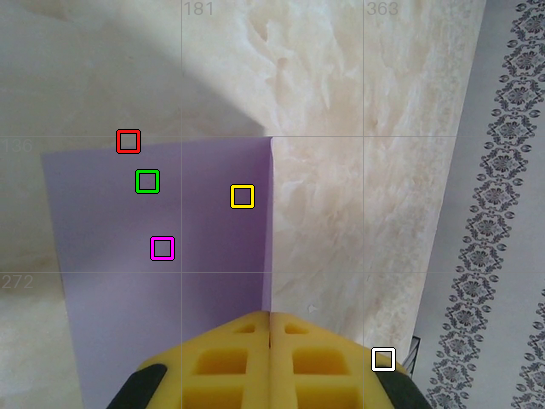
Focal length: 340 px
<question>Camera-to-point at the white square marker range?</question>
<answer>6.7 cm</answer>
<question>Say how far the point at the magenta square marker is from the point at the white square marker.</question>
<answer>8.9 cm</answer>
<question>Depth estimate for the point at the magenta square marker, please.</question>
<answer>12.8 cm</answer>
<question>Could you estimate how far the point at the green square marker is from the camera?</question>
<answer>11.8 cm</answer>
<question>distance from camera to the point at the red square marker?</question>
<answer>11.0 cm</answer>
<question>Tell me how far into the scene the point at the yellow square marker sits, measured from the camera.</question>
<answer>16.0 cm</answer>
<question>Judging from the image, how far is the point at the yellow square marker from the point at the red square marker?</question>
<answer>6.3 cm</answer>
